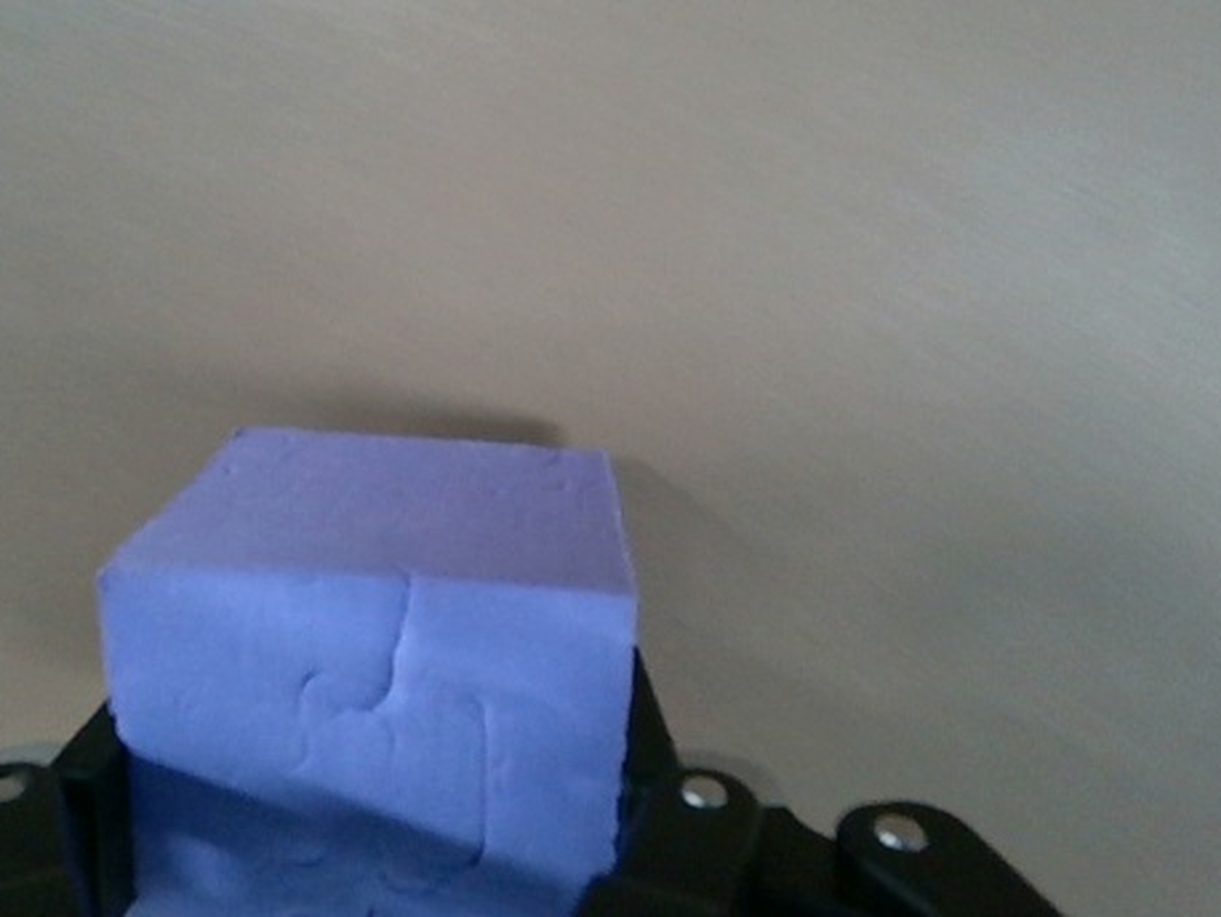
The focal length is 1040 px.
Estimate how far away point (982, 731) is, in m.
0.182
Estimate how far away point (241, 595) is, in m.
0.114
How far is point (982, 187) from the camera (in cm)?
16.9
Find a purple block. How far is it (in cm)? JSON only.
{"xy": [371, 633], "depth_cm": 11.4}
